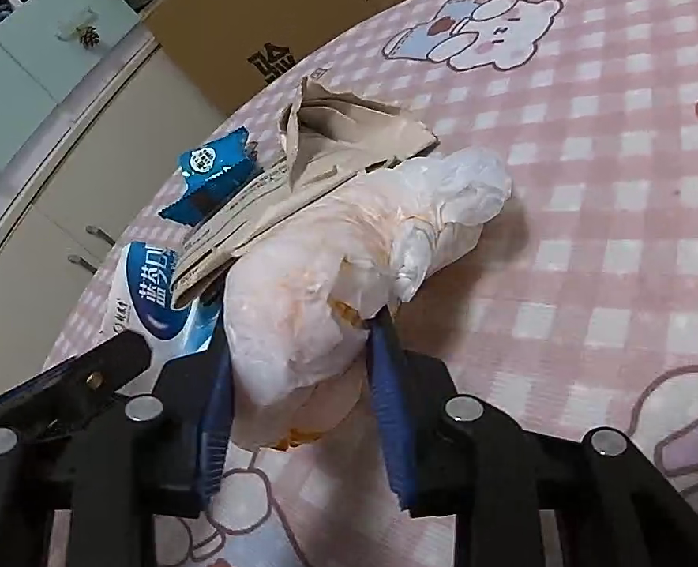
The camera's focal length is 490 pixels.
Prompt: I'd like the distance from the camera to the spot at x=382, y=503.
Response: approx. 137 millimetres

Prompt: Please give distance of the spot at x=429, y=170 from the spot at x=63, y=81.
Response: approx. 1050 millimetres

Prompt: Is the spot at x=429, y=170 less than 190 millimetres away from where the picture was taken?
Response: yep

